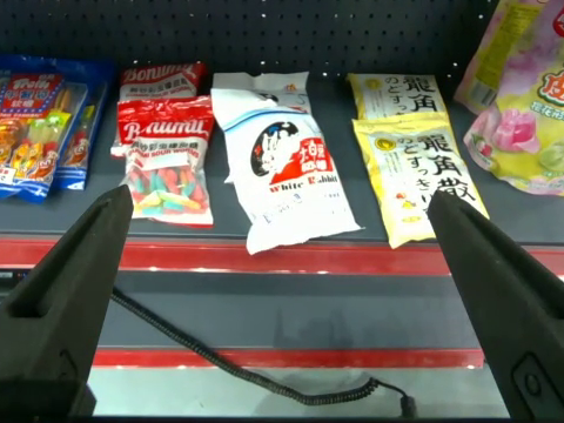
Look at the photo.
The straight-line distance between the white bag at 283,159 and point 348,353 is 47.0 centimeters.
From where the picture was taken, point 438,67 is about 59.7 centimeters away.
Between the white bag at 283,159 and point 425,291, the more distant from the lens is point 425,291.
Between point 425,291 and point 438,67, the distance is 44.6 centimeters.
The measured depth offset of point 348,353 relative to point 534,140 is 28.6 centimeters.
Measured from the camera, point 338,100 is 57.7 centimeters away.
